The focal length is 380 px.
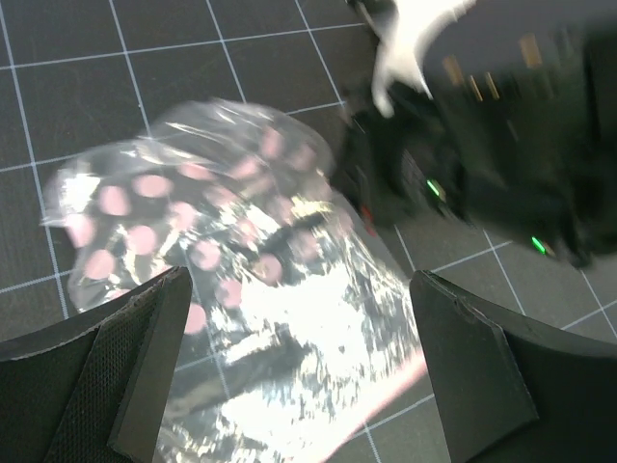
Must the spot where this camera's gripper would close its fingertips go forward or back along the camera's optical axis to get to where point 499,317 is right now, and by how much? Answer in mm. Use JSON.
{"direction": "back", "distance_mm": 56}

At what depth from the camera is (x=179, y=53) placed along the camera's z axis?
0.409m

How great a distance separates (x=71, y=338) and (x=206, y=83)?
0.376m

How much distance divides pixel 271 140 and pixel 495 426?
356 millimetres

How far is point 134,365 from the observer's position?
0.328ft

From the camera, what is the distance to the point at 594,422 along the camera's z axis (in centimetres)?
5.9

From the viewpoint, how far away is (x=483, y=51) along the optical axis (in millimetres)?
120

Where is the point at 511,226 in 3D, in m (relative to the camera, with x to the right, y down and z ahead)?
(0.092, -0.003, 0.172)

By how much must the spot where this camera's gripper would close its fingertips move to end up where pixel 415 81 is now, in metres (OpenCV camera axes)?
(0.061, -0.100, 0.054)

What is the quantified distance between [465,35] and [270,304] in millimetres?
272

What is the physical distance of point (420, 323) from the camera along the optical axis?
13.8 centimetres

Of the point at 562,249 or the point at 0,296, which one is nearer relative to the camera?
the point at 562,249

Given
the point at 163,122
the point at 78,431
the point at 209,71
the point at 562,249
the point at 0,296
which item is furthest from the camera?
the point at 209,71

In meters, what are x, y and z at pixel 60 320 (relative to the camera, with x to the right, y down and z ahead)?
(-0.203, 0.071, 0.306)

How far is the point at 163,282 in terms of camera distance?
13.3 centimetres

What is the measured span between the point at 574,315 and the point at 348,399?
281 mm

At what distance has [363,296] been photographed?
37.1 cm

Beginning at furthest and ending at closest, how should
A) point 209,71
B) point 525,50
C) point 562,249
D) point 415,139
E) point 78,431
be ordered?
point 209,71, point 415,139, point 562,249, point 525,50, point 78,431

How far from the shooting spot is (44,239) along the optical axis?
1.056 feet

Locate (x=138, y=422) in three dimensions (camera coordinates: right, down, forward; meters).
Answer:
(-0.046, 0.051, 0.101)

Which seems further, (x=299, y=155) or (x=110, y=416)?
(x=299, y=155)

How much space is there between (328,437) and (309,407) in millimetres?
29

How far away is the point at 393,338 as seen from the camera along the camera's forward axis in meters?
0.365

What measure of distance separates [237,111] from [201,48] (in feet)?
0.288

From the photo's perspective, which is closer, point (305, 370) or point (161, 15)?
point (305, 370)

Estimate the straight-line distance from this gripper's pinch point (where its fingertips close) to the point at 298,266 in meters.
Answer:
0.217

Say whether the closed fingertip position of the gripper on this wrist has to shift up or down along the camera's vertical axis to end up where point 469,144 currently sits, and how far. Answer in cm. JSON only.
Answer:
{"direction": "up", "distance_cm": 5.2}
